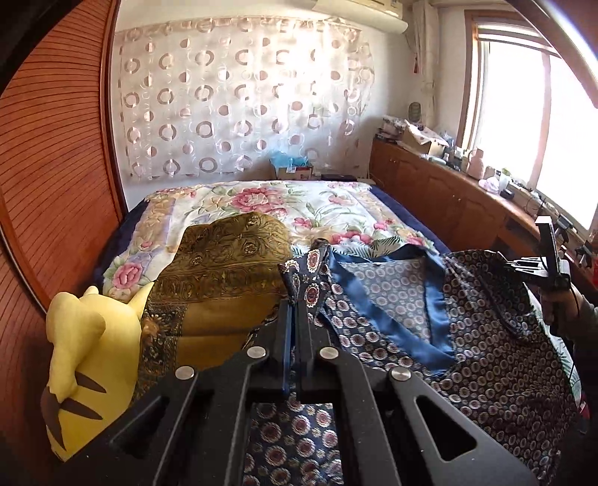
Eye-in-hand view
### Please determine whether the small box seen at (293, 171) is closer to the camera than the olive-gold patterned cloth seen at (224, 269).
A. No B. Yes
A.

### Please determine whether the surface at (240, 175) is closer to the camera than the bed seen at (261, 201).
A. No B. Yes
A.

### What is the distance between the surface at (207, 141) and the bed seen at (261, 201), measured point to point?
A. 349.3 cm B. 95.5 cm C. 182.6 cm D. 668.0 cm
B.

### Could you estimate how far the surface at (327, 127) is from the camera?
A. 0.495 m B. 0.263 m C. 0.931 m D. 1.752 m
D.

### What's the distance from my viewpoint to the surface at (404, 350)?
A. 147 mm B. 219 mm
B.

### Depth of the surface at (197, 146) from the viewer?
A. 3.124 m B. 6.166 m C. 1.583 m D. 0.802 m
C.

